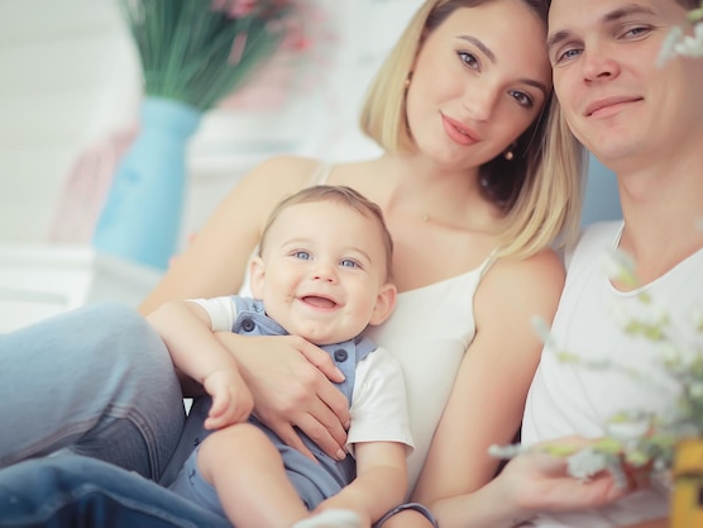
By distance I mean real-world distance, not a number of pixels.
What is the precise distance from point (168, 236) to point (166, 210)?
0.06 meters

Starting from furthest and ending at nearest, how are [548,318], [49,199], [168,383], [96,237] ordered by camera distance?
[49,199] > [96,237] > [548,318] > [168,383]

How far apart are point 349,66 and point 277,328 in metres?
1.18

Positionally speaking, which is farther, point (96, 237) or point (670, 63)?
point (96, 237)

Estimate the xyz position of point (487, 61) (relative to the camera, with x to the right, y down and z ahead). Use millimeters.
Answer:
(195, -290, 1286)

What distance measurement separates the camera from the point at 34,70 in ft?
8.75

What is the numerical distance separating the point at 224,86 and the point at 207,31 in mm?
135

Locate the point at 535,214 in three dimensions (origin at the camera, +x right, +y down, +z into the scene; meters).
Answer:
(0.27, -0.07, 1.33)

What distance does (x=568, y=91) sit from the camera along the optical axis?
1.12 meters

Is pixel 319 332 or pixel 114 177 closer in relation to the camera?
pixel 319 332

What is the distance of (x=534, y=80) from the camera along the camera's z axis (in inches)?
50.6

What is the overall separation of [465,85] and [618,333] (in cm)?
44

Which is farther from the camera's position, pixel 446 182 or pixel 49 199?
pixel 49 199

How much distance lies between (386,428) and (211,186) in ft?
4.71

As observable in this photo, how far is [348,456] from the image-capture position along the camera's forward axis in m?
1.10

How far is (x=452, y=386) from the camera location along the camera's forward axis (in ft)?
4.05

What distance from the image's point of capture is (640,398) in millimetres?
1002

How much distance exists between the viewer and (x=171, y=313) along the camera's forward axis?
1.10 meters

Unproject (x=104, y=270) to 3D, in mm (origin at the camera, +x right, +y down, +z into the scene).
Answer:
(-515, 13, 1862)

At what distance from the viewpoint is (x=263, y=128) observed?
231 centimetres

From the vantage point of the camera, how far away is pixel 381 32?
2.12m

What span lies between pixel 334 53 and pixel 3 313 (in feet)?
3.28

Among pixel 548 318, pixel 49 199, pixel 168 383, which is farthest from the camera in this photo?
pixel 49 199
